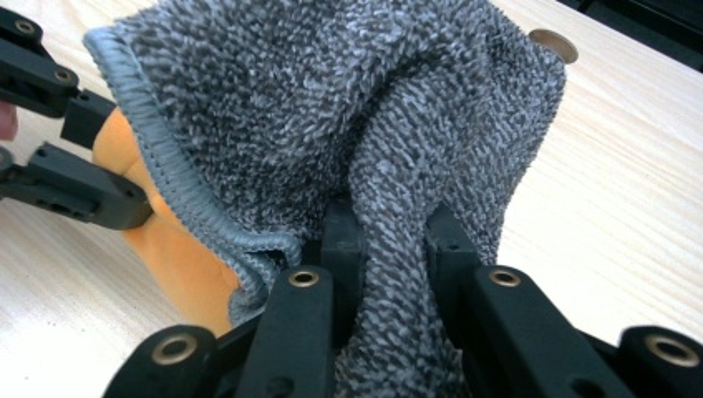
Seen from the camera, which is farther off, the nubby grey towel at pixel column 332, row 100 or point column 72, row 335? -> point column 72, row 335
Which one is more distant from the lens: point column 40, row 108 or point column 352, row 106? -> point column 40, row 108
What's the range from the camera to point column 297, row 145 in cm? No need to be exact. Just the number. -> 9
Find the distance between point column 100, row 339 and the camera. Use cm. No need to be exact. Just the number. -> 16
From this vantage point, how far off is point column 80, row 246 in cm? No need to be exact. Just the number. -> 18
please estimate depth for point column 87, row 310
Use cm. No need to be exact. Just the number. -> 16
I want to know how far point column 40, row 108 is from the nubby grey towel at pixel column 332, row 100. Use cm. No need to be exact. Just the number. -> 12
